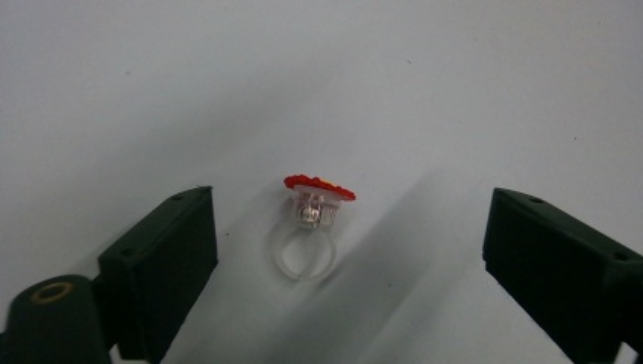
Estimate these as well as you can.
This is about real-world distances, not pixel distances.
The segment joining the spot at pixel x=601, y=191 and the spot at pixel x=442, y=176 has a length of 8.3 cm.
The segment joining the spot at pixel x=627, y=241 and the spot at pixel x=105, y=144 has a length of 22.5 cm.
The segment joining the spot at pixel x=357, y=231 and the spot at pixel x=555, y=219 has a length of 6.7 cm.
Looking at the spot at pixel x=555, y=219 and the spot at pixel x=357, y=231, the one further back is the spot at pixel x=357, y=231.
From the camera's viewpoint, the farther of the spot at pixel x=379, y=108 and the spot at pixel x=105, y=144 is the spot at pixel x=379, y=108.
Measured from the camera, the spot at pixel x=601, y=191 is 15.7 cm away.
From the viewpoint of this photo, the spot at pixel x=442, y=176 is 14.3 cm away.
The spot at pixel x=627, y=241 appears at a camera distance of 14.9 cm.
